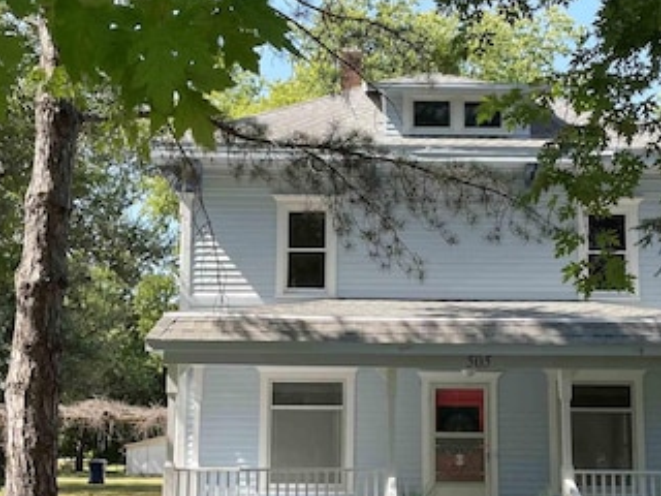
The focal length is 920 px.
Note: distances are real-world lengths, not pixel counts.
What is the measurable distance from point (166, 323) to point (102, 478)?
1068 inches

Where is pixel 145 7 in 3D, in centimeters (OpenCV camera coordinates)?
(-49, -64, 256)

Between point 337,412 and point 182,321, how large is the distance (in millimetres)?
2954

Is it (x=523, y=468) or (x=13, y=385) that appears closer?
(x=13, y=385)

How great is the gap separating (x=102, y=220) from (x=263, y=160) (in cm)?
2413

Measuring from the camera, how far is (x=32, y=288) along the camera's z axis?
7004 millimetres

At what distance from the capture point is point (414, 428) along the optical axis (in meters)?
14.2

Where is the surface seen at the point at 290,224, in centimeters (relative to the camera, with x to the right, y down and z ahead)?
(-64, -37, 1503)

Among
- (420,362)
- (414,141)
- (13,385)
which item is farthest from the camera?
(414,141)

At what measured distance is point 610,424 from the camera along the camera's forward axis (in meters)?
14.2

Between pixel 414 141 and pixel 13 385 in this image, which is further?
pixel 414 141

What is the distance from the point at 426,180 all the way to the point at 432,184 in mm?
106

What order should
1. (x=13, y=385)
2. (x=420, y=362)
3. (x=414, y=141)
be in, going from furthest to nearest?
1. (x=414, y=141)
2. (x=420, y=362)
3. (x=13, y=385)

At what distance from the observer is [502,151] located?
48.9 feet

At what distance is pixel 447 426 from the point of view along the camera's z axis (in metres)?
14.3

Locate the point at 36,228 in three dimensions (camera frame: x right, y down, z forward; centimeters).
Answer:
(-223, -14, 713)

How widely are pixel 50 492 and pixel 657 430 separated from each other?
10211 mm

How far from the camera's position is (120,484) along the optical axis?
122 feet

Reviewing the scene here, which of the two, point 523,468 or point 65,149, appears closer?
point 65,149

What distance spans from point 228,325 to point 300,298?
2.21 m

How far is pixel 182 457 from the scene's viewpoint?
1401 cm

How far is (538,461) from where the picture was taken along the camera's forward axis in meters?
14.0

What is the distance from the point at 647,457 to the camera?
13.9 m
